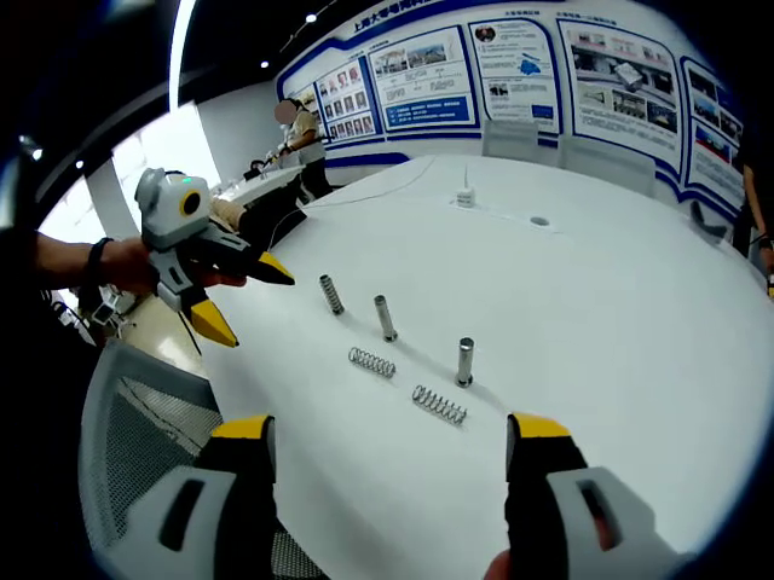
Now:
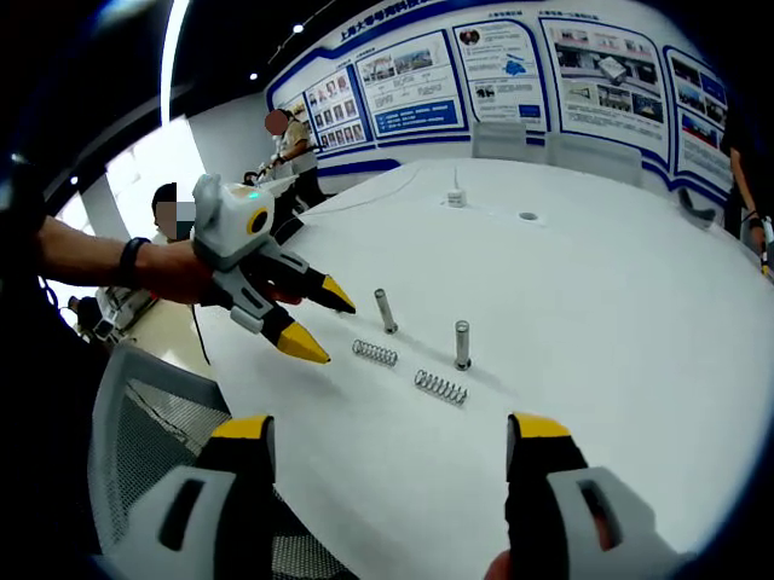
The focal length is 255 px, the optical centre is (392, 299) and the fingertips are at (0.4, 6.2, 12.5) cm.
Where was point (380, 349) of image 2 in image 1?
[377, 360]
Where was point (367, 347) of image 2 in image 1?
[363, 356]
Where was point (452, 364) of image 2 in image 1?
[453, 379]
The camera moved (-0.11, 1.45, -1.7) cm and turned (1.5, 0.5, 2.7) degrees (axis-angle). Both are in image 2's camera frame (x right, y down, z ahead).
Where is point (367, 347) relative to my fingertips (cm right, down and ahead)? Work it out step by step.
Match in image 1: (363, 356)
Lens distortion: small
With the camera's turn undone = (363, 356) rotated by (-1.5, -0.5, -2.7) degrees = (363, 364)
Shift in y = 364 - 347 = 17 px
Pixels from centre = 364 - 299 = 65 px
Depth = (focal length * move down - pixels from centre * move ahead) / shift = (255 * 1.45 - 65 * (-1.7)) / 17 = (369.75 - (-110.5)) / 17 = 480.25 / 17 = 28.2 cm
Right of the camera = (x - centre x) * depth / focal length = (367 - 392) * 28.2 / 255 = -2.8 cm
Down from the camera = (y - centre y) * depth / focal length = (347 - 299) * 28.2 / 255 = 5.3 cm
From the fingertips = (right, down, depth) - fingertips = (-2.8, 5.3, 28.2) - (0.4, 6.2, 12.5) = (-3.2, -0.9, 15.7) cm
Between the fingers? no
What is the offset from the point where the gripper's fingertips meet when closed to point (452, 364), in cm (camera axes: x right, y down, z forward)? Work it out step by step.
Match in image 1: (453, 379)
Lens distortion: too large to triangulate
Estimated depth ~ 24.6 cm
Right of the camera ~ 6.1 cm
Down from the camera ~ 6.6 cm
From the fingertips = (right, down, depth) - fingertips = (6.1, 6.6, 24.6) - (0.4, 6.2, 12.5) = (5.7, 0.4, 12.1) cm
Between the fingers? no
